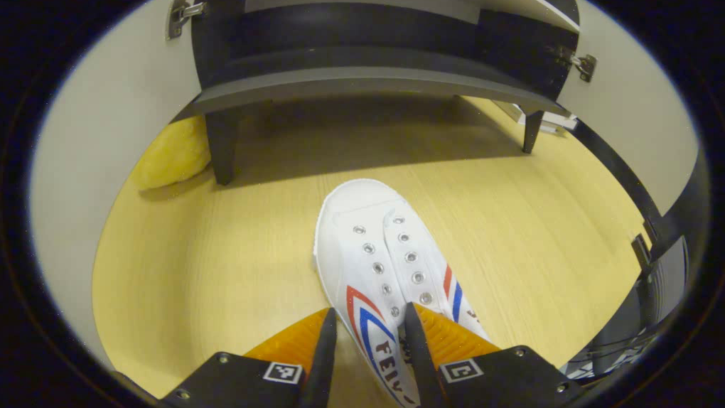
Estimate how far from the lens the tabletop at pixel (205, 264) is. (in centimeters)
16.1 cm.
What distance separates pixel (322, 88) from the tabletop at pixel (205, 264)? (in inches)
7.7 in.
